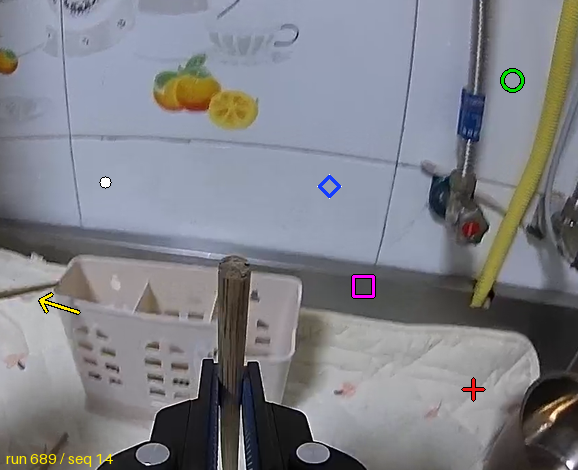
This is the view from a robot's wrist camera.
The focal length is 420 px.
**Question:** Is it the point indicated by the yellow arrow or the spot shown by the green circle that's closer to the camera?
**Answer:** The spot shown by the green circle.

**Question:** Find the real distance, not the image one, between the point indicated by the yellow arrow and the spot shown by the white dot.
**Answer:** About 17.1 cm.

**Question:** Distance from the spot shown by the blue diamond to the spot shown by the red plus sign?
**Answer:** About 27.5 cm.

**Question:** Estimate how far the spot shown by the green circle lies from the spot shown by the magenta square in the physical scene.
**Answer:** About 25.3 cm.

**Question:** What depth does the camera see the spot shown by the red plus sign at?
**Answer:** About 41.7 cm.

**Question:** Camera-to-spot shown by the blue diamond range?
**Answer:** About 40.0 cm.

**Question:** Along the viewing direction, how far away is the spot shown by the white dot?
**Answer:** About 41.7 cm.

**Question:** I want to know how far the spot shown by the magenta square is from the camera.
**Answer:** About 42.0 cm.

